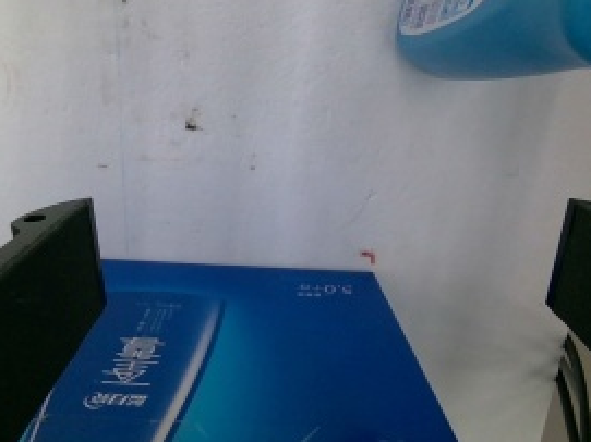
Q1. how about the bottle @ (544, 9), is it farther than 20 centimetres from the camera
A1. No

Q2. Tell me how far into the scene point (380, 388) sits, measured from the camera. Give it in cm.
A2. It's 19.4 centimetres away.

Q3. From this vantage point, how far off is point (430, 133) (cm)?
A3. Close to 28.4 centimetres.

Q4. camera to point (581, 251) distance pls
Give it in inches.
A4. Roughly 3.7 inches.

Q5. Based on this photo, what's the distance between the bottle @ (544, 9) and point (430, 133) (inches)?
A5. I get 6.3 inches.

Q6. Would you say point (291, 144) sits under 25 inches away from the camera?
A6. Yes

